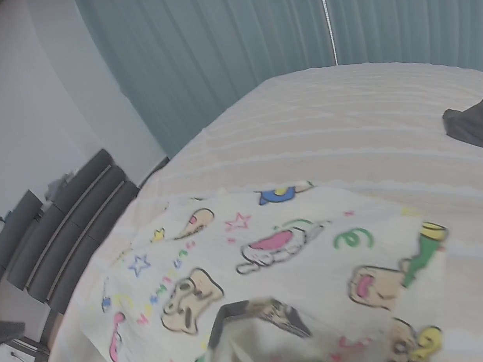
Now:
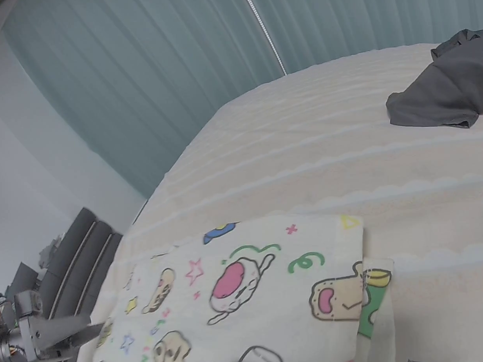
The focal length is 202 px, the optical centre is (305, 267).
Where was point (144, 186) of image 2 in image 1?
[167, 141]
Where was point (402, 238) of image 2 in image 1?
[454, 227]
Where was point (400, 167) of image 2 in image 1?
[453, 173]
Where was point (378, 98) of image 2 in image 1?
[435, 109]
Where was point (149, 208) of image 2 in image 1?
[182, 156]
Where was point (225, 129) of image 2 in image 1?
[274, 99]
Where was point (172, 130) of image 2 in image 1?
[209, 92]
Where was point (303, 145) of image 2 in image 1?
[363, 131]
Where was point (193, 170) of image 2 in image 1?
[238, 129]
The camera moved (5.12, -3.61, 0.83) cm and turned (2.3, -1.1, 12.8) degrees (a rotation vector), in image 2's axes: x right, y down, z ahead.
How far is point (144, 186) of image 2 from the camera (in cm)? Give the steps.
Match in image 1: (167, 141)
Lens distortion: too large to triangulate
Depth ≈ 156.5 cm
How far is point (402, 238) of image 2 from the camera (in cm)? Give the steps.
Match in image 1: (454, 227)
Lens distortion: too large to triangulate
Depth ≈ 14.6 cm
